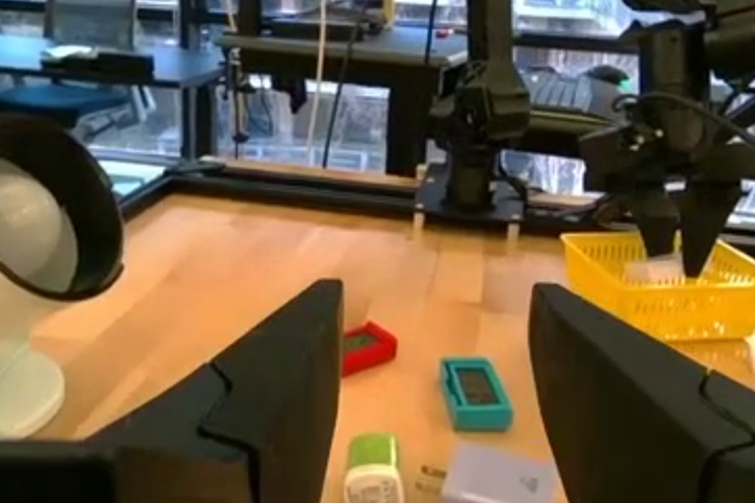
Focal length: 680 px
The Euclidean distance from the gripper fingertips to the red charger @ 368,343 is 400 mm.
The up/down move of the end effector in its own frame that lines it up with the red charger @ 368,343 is 219 mm down.
